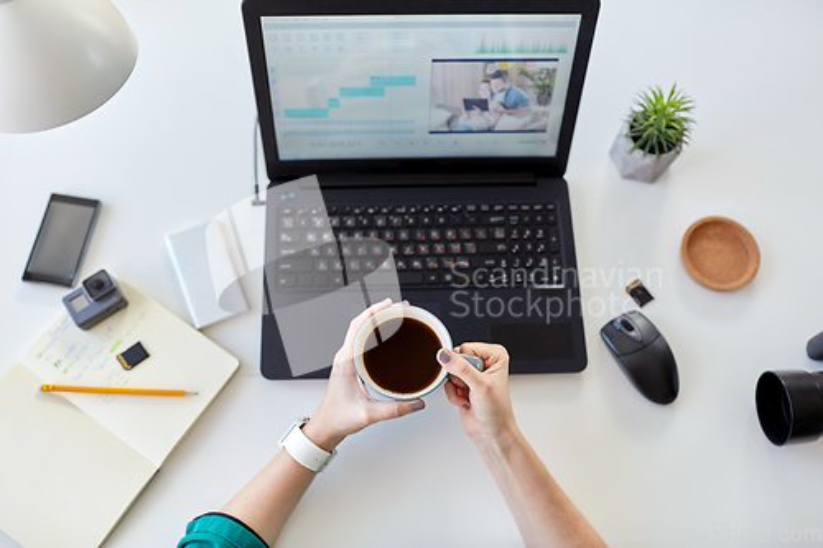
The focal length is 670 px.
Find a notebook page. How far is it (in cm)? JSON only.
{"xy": [153, 372], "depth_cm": 78.0}
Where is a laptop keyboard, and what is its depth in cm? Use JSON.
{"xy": [420, 246], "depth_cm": 81.9}
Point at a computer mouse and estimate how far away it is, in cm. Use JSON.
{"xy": [642, 356], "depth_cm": 77.5}
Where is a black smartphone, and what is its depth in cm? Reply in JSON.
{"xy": [61, 239], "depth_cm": 83.1}
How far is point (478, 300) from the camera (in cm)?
80.8
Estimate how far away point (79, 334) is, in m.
0.790
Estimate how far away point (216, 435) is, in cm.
76.6
